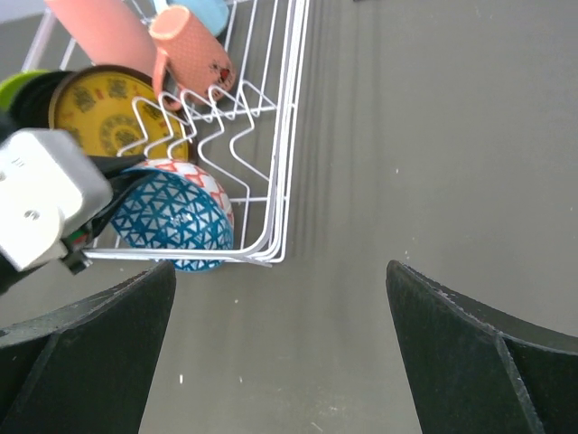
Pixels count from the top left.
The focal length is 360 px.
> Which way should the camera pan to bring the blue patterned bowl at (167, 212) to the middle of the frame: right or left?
left
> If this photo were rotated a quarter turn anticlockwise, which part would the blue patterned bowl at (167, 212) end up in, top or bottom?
bottom
